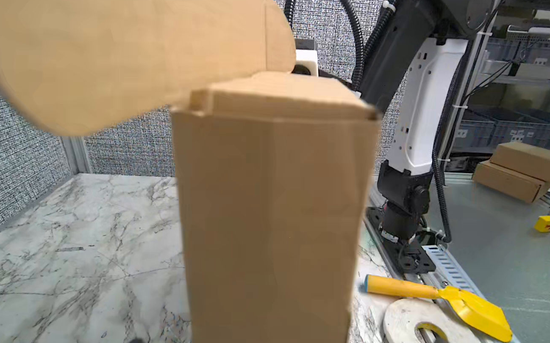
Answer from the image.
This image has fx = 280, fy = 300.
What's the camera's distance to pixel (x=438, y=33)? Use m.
0.395 m
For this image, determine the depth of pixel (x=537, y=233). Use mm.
600 mm
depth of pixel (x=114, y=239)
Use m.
0.525 m
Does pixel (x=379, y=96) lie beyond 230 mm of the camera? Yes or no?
yes
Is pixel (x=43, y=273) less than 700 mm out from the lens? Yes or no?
yes
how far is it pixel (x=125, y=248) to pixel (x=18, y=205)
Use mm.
310 mm
